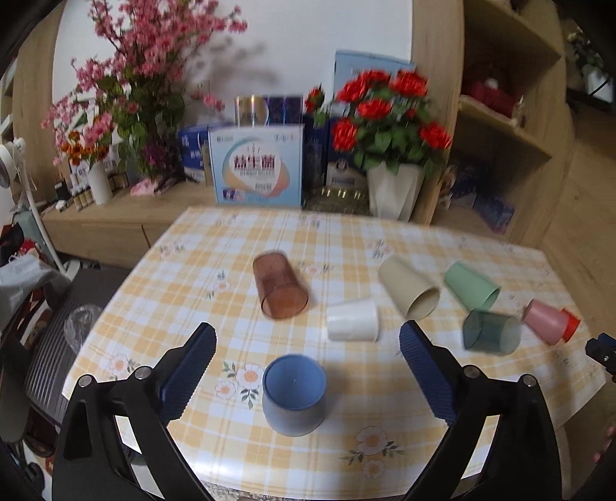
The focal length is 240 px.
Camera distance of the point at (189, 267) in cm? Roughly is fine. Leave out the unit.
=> 43
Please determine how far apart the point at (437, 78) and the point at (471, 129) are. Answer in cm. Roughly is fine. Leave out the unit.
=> 40
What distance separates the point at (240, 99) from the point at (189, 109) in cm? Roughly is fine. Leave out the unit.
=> 36
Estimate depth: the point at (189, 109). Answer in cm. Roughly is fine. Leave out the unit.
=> 78
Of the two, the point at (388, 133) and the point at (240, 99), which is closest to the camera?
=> point at (388, 133)
